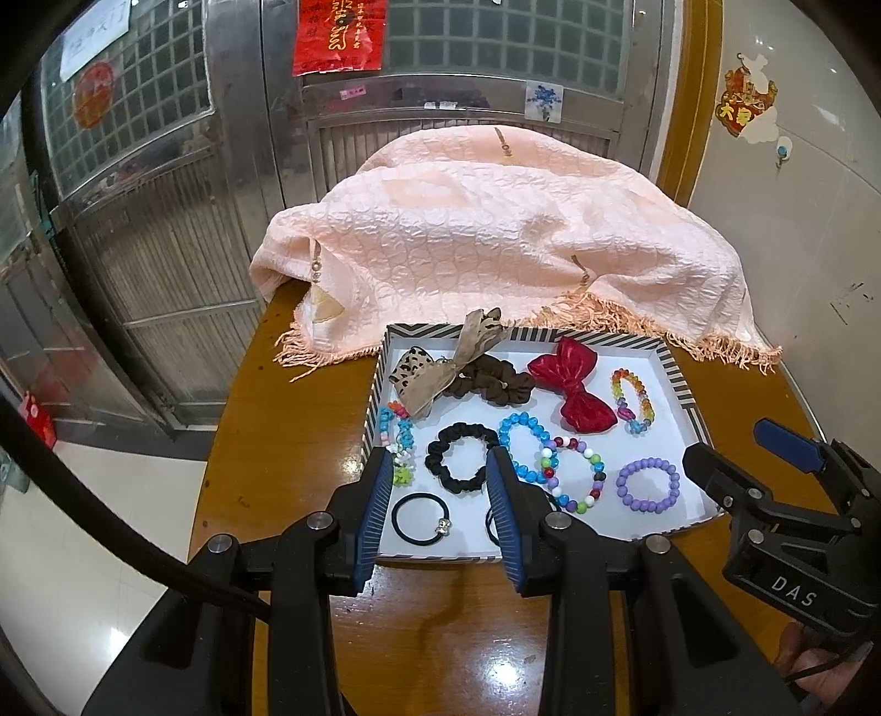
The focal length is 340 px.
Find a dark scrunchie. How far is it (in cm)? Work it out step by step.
Position in the image: (488, 376)
Endpoints: (459, 374), (533, 388)
Size in the image = sqrt((533 - 459)**2 + (388 - 374)**2) = 75 px
Actual size ~ 7.0 cm
Distance = focal length * actual size / size in the image = 340 * 7.0 / 75 = 31.7 cm
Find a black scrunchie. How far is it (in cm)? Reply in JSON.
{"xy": [447, 436], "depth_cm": 28.5}
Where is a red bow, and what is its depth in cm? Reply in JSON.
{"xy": [561, 371], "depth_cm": 32.9}
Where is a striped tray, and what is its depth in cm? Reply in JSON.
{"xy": [680, 426], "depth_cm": 30.2}
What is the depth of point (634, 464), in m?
0.274
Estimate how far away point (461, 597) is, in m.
0.210
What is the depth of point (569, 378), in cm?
32.3
